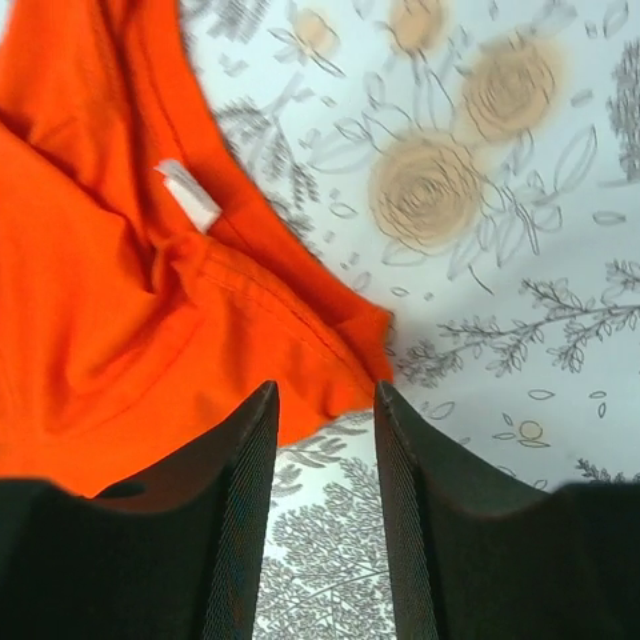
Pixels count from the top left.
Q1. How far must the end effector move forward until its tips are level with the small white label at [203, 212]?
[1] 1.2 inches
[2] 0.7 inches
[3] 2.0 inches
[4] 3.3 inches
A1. [4]

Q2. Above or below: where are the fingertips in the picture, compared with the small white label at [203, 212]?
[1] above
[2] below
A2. [2]

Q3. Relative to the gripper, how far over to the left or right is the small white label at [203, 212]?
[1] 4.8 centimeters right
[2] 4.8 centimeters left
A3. [2]

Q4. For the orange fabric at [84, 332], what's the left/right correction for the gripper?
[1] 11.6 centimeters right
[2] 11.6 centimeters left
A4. [2]

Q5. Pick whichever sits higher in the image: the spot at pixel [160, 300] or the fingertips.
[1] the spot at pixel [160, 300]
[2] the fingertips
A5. [1]

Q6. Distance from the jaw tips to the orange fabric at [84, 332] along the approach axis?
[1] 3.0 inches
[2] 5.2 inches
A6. [1]

